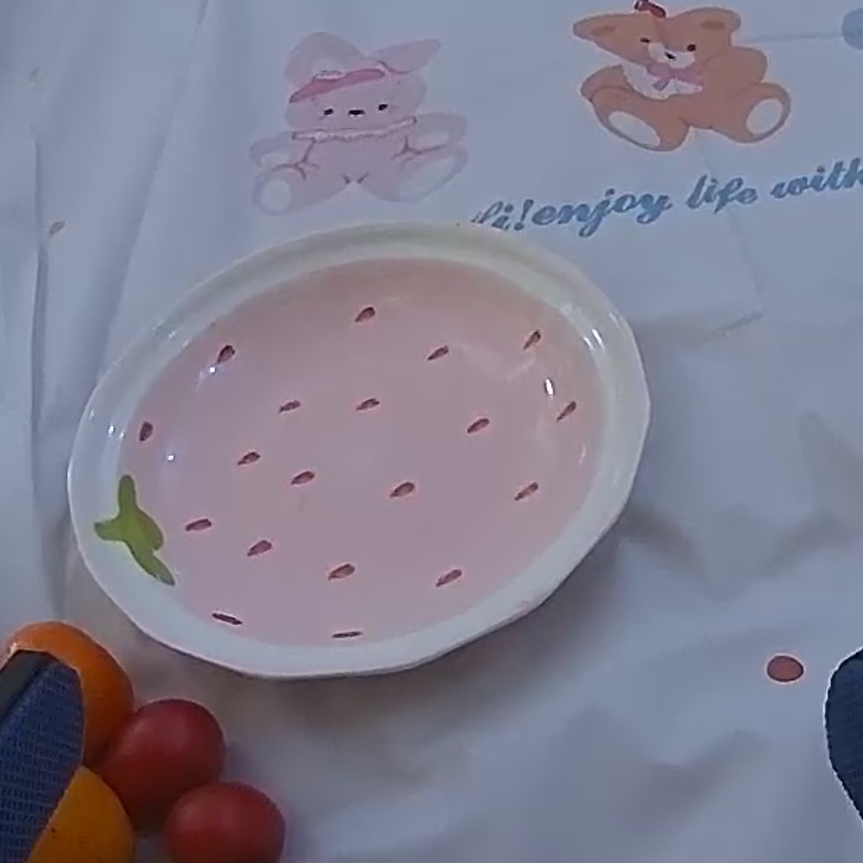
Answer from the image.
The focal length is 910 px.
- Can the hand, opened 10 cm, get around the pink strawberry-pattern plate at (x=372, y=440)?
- no
